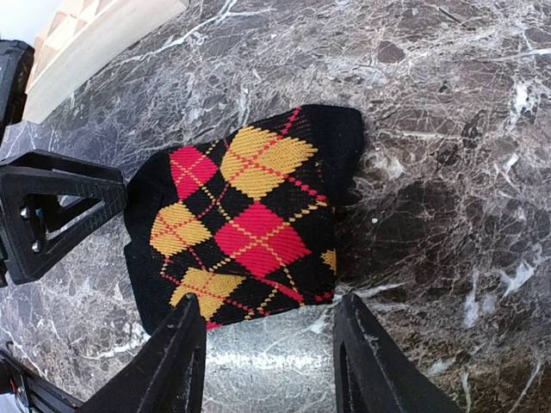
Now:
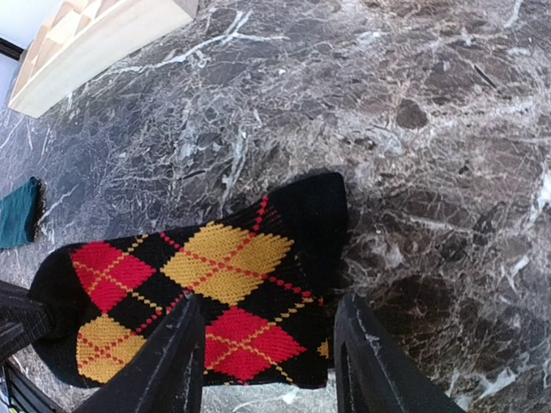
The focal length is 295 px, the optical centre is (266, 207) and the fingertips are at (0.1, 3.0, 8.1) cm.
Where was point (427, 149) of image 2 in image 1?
[408, 76]
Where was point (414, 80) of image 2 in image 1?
[388, 26]
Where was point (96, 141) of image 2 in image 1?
[104, 127]
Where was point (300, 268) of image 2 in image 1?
[319, 174]
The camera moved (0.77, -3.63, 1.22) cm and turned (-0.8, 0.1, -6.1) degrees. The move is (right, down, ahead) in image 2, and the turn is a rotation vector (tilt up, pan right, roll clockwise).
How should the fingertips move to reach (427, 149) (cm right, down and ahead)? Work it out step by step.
Match in image 1: (408, 76)
Lens distortion: too large to triangulate
Depth: about 12.2 cm
Right of the camera: about 7.5 cm
Down from the camera: about -2.7 cm
Offset = (right, down, depth) - fingertips = (7.5, -2.7, 12.2) - (0.1, 3.0, 8.1) = (7.4, -5.7, 4.1) cm
Would the fingertips close on that exact spot? no
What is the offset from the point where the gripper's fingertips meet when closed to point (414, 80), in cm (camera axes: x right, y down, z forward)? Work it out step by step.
Match in image 1: (388, 26)
Lens distortion: too large to triangulate
Depth: about 12.9 cm
Right of the camera: about 7.6 cm
Down from the camera: about -6.5 cm
Offset = (right, down, depth) - fingertips = (7.6, -6.5, 12.9) - (0.1, 3.0, 8.1) = (7.5, -9.5, 4.8) cm
Would the fingertips close on that exact spot? no
